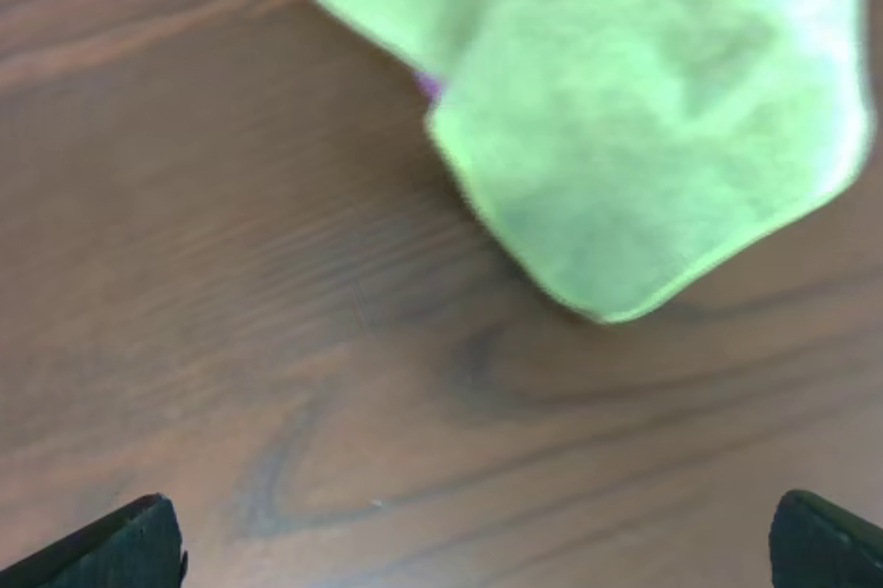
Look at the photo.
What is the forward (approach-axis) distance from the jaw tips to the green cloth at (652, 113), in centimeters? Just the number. 19.6
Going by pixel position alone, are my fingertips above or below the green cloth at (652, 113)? below
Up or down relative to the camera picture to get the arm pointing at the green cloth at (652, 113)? up
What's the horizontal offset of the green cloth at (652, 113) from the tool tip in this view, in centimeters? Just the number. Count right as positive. 7.7
